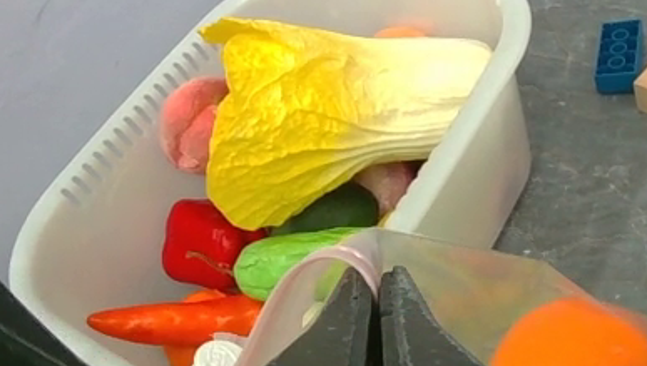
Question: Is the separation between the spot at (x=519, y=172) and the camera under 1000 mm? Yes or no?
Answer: yes

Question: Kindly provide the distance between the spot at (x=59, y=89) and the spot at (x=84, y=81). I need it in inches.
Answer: 1.2 in

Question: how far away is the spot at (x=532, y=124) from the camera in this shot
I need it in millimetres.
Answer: 574 mm

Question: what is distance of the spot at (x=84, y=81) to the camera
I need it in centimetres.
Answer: 81.8 cm

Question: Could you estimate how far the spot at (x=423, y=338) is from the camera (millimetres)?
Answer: 101 mm

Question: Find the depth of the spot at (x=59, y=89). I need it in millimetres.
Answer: 799 mm

